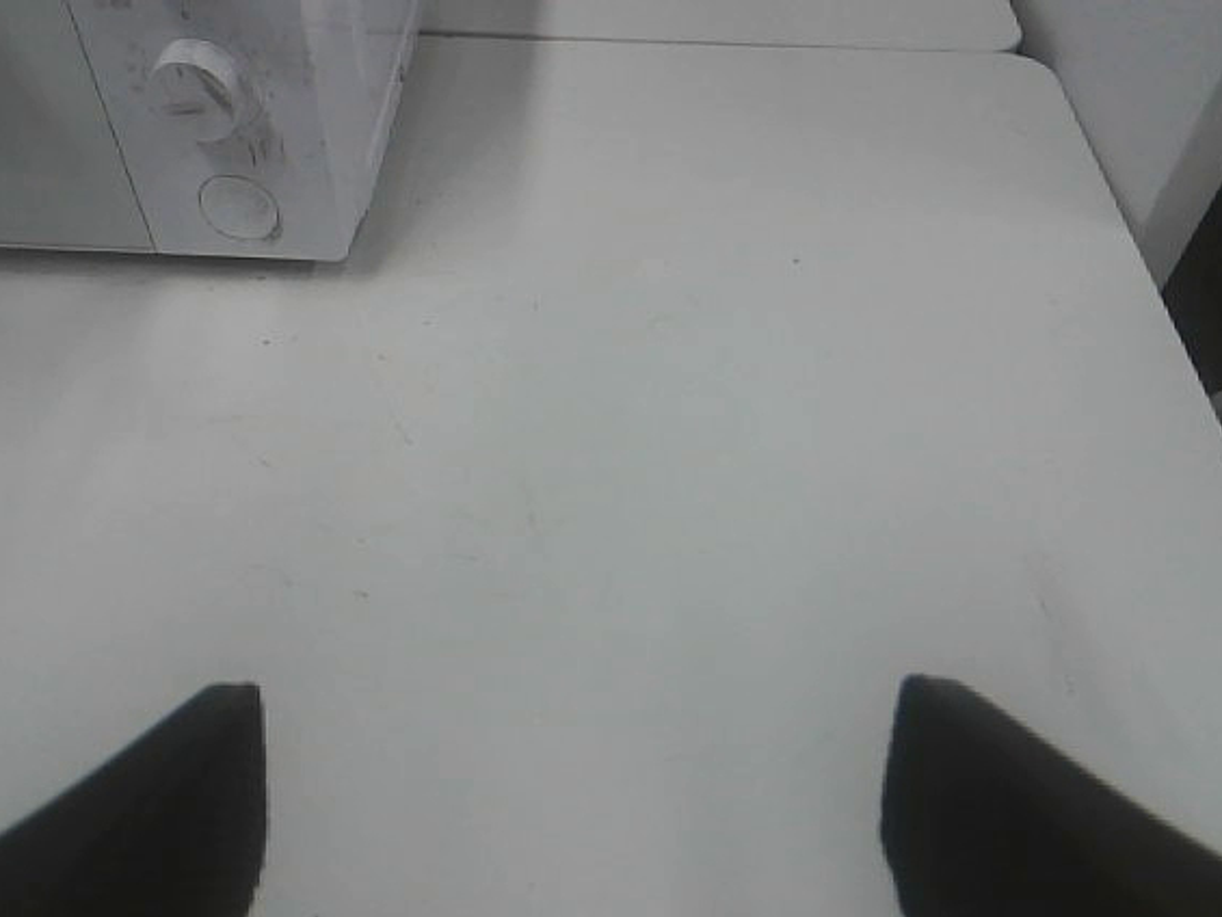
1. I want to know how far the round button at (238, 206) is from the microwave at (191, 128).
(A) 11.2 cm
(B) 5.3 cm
(B)
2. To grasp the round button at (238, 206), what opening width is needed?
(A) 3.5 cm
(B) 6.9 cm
(A)
